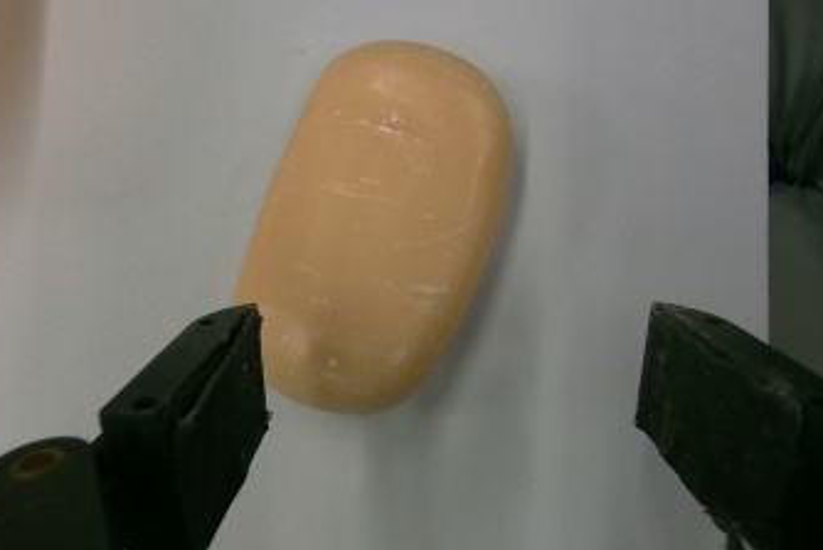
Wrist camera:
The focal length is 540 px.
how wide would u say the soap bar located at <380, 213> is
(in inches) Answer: 2.3 in.
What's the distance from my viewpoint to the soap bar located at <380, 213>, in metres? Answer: 0.129 m.
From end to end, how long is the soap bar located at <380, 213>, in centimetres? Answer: 9.2 cm.
